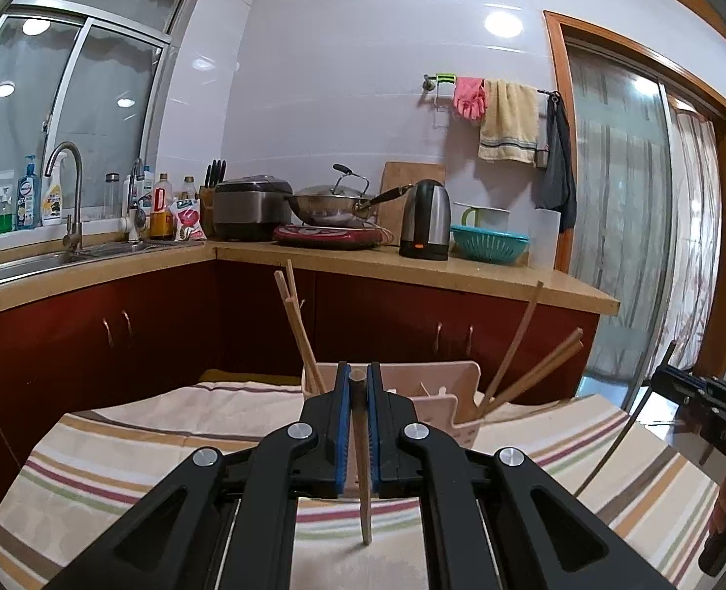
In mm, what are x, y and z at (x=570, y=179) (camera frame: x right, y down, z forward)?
(789, -438, 898)

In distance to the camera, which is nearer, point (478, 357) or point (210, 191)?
point (478, 357)

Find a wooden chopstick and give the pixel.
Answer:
(363,477)

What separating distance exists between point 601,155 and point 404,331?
4.712ft

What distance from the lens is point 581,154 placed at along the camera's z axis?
1121 mm

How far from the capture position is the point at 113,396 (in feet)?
1.715

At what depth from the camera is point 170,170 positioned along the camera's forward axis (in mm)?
1170

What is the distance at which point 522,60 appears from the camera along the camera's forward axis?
0.912 meters

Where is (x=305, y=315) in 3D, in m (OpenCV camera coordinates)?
(-0.156, 0.057, 0.816)

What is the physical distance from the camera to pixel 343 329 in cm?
78.6

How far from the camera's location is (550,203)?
3.104 ft

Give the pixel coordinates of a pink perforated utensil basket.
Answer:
[438,403]

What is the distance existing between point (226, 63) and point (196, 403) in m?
1.835

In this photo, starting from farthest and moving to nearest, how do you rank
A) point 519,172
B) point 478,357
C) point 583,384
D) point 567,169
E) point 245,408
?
point 583,384 → point 519,172 → point 567,169 → point 478,357 → point 245,408

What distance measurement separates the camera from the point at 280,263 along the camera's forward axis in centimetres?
80.3

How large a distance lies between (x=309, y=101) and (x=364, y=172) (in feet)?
1.618

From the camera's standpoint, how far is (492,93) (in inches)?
36.47

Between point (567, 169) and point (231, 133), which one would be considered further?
point (231, 133)

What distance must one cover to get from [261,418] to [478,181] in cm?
114.5

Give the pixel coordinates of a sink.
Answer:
(63, 260)
